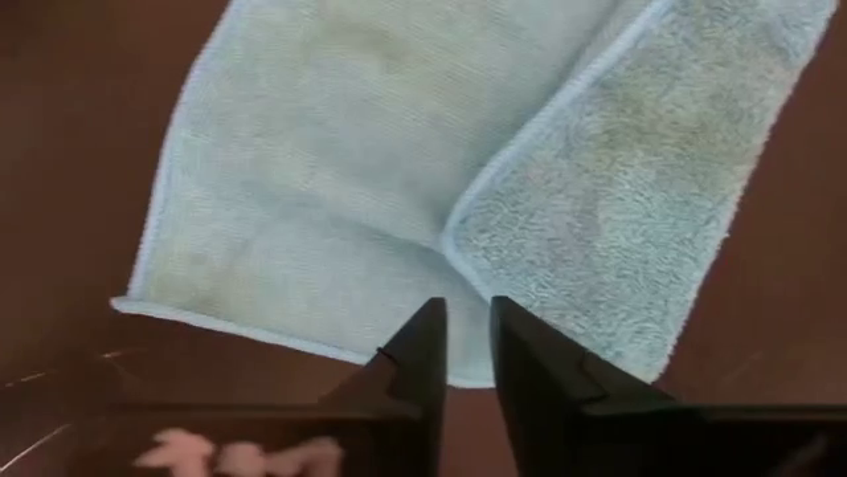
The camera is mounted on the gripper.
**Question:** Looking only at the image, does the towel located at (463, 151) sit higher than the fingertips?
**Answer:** yes

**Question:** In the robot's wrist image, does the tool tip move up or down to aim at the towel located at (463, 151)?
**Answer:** up

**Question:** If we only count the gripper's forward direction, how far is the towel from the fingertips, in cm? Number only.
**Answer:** 7

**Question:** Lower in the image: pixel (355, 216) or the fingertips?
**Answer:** the fingertips

